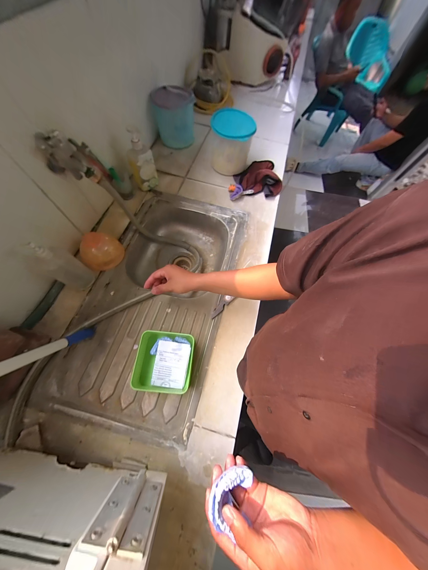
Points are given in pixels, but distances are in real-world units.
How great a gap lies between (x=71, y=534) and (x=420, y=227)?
1.703 ft

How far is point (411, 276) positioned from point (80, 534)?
1.570ft

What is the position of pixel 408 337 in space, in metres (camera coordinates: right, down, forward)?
(0.170, 0.046, 0.158)

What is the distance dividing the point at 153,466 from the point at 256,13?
5.883 ft

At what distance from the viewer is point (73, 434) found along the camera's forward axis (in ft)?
1.329

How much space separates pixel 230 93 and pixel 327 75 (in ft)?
5.165

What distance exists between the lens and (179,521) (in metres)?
0.368

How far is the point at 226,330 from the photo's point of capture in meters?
0.515

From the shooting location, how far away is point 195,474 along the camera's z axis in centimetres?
39.3

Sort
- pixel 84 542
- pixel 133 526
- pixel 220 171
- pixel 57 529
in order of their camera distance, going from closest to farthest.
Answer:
pixel 84 542 → pixel 133 526 → pixel 57 529 → pixel 220 171

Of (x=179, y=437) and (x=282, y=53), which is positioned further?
(x=282, y=53)

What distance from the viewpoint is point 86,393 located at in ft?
1.455

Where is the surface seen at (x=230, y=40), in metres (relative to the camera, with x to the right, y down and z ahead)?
(0.091, -1.373, 1.015)

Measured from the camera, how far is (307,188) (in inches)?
77.67

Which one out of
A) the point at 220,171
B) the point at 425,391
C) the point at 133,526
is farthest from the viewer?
the point at 220,171

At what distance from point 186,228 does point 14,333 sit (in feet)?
1.995

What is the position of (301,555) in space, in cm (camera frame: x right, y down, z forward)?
(9.7, 30.0, 20.1)

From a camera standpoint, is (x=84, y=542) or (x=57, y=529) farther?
(x=57, y=529)

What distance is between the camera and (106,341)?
492 millimetres

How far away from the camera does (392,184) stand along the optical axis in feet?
5.747

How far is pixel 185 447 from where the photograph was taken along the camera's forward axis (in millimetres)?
411

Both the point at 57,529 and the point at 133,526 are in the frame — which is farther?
the point at 57,529

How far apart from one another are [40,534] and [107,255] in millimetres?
527
